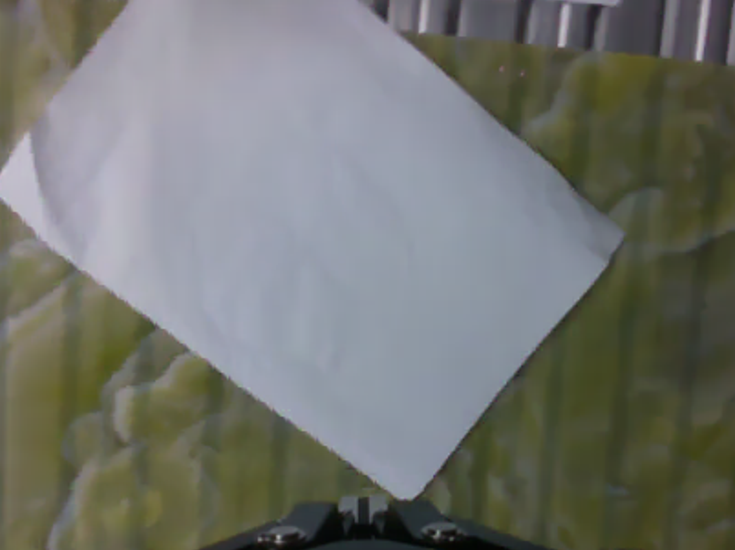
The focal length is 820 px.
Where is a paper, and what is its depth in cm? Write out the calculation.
Position in the image: (267, 174)
Opposite edges: (103, 37), (510, 373)
Size in the image = √((510 − 103)² + (373 − 37)²) = 528 px
True size ≈ 29.3 cm
Depth = focal length × true size ÷ size in the image = 820 × 29.3 ÷ 528 = 45.5 cm
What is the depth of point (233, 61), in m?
0.451
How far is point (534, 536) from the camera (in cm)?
49.5
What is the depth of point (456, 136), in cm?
46.3
